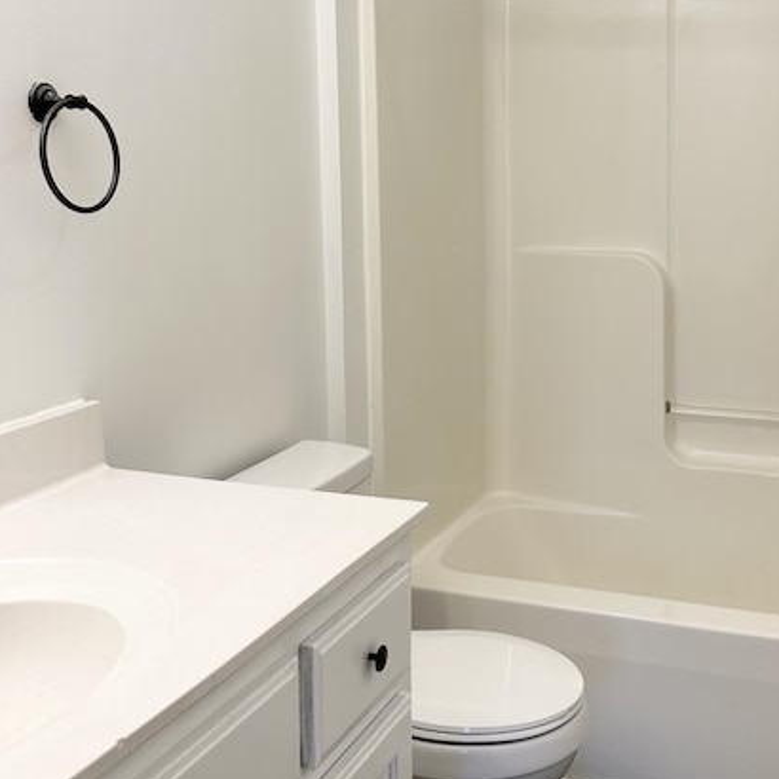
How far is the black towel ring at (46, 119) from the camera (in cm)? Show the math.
Endpoints: (52, 84), (78, 215)
True size ≈ 18.2 cm
Size in the image = √((78 − 52)² + (215 − 84)²) = 134 px
Focal length ≈ 1170 px
Depth = focal length × true size ÷ size in the image = 1170 × 18.2 ÷ 134 = 158.9 cm
